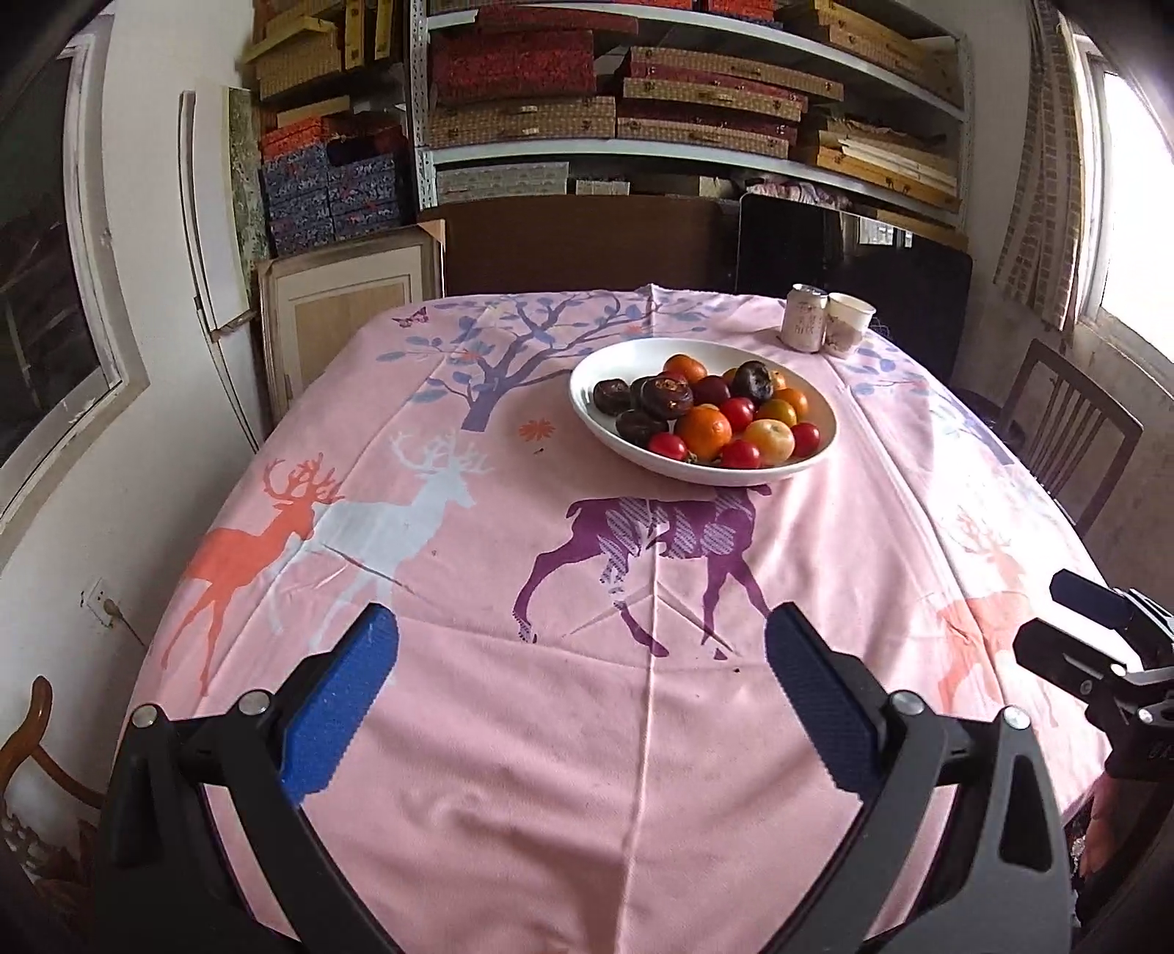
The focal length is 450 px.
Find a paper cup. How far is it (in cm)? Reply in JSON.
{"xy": [850, 316], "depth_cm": 52.7}
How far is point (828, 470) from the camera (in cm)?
37.0
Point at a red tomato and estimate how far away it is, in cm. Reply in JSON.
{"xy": [739, 409], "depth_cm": 36.3}
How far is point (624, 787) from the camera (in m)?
0.181
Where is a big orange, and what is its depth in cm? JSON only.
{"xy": [703, 428], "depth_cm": 34.2}
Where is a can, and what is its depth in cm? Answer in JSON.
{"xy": [805, 316], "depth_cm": 54.9}
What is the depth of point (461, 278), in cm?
122.6
